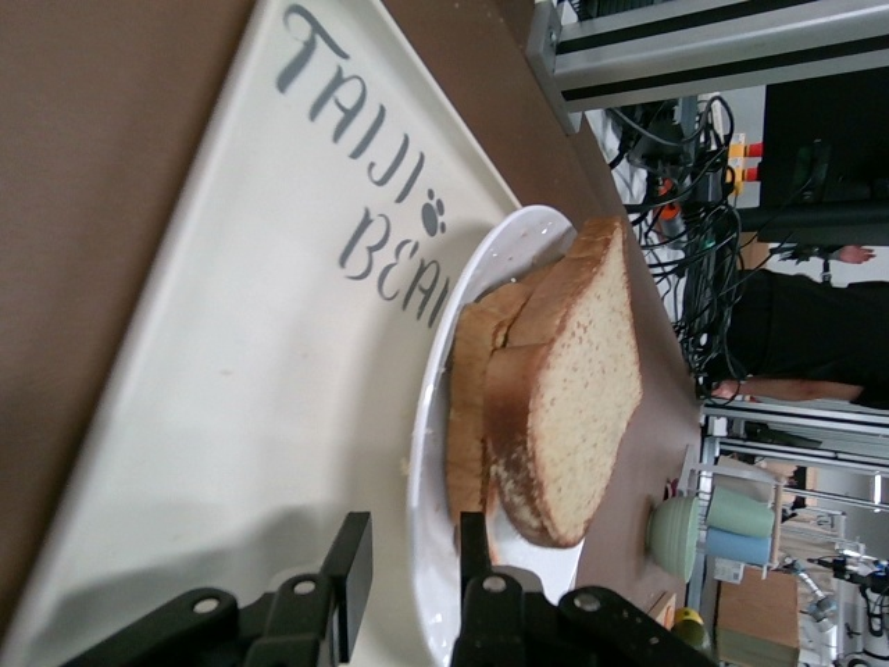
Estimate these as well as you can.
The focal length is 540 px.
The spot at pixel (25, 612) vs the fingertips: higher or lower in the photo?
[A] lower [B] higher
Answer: [A]
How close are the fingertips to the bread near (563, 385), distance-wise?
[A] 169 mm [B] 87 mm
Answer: [B]
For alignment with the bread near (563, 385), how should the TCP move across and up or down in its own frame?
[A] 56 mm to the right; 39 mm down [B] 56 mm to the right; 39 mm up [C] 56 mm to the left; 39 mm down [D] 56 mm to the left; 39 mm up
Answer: [B]
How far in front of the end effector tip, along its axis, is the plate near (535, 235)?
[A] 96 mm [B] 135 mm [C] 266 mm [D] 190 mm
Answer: [A]
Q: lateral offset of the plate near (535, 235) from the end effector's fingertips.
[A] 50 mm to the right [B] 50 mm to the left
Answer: [A]
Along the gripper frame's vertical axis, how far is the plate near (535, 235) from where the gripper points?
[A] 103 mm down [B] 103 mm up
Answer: [B]
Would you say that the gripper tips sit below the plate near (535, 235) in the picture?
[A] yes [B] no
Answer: [A]
